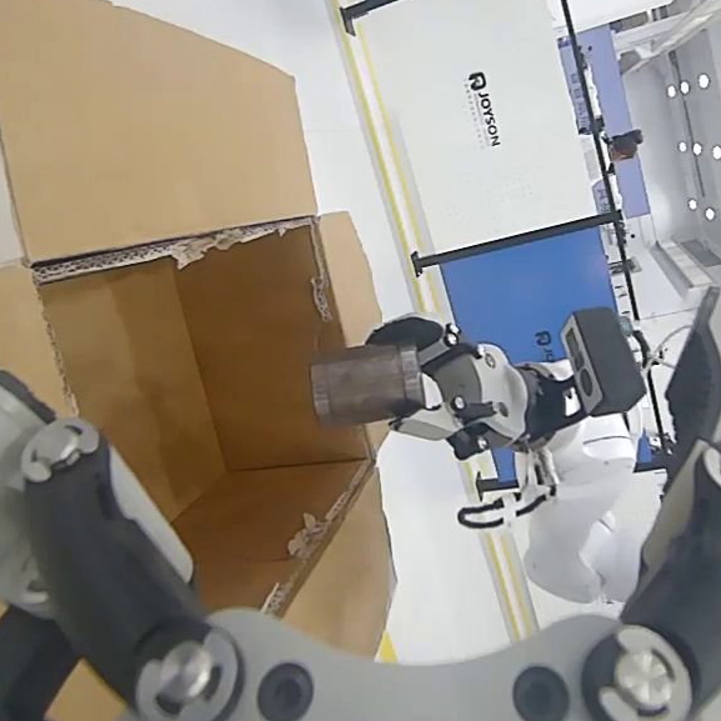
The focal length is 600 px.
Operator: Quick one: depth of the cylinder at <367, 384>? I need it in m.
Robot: 0.376 m or so.
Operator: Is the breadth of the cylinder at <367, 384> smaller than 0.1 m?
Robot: Yes.
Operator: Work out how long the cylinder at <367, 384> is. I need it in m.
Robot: Maybe 0.070 m.
